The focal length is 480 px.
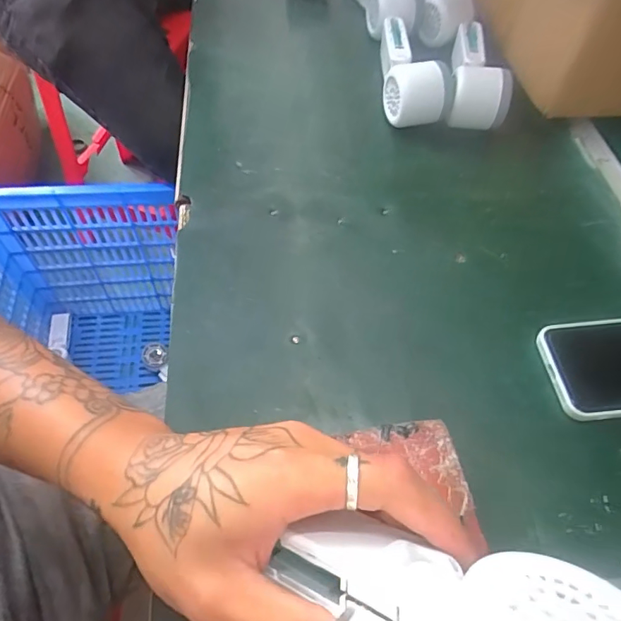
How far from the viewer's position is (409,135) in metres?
0.503

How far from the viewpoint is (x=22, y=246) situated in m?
0.970

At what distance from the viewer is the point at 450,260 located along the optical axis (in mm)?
409

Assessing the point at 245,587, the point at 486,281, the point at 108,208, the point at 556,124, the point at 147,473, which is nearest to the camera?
the point at 245,587

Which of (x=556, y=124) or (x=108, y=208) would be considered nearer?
(x=556, y=124)

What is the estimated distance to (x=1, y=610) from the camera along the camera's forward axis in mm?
344

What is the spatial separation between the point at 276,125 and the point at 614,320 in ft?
1.190

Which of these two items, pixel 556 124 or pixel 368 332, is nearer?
pixel 368 332

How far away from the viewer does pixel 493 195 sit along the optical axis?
17.90 inches

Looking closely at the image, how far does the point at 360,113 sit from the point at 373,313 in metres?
0.253

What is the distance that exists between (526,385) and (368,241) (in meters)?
0.167

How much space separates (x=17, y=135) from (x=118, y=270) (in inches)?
20.24

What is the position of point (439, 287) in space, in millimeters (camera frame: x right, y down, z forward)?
(106, -19, 392)

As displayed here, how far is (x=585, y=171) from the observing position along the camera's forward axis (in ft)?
1.553

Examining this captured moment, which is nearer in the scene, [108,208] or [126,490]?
[126,490]

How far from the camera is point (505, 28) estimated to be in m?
0.570

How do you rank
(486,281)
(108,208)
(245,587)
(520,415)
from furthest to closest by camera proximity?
(108,208) > (486,281) > (520,415) > (245,587)

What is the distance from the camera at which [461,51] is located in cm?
52.0

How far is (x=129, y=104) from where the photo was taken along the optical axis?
78.2 centimetres

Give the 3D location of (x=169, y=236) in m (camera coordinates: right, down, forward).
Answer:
(-0.298, -0.155, 1.003)

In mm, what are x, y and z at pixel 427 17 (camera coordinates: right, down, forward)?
(141, -352, 571)

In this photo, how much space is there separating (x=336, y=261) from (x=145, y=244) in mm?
733

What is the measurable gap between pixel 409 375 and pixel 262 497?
0.187m
